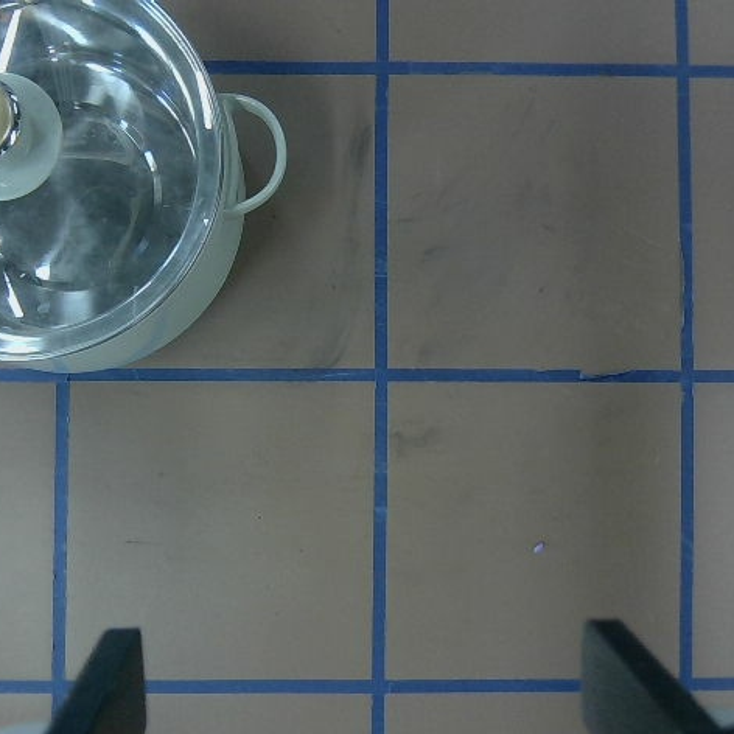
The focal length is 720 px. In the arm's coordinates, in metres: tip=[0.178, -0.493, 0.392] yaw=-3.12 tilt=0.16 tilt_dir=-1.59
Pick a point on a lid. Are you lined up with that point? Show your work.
Lid: pixel (14, 156)
Where the gripper would land: (319, 482)
Gap right in the picture ≈ -0.157 m
Gap up in the picture ≈ 0.185 m
Picture right, in the arm's axes = (cos(yaw), sin(yaw)) = (cos(-3.12), sin(-3.12)) = (-1.000, -0.022)
Picture up, in the arm's axes = (-sin(yaw), cos(yaw)) = (0.022, -1.000)
Move = gap right × picture right + gap up × picture up = -0.157 × (-1.000, -0.022) + 0.185 × (0.022, -1.000) = (0.161, -0.182) m
New position = tip + move = (0.178, -0.493) + (0.161, -0.182) = (0.339, -0.675) m
Distance to move = √(0.161² + (-0.182)²) = 0.243 m
Lined up (within 0.02 m)? 0.243 ≥ 0.02, so no
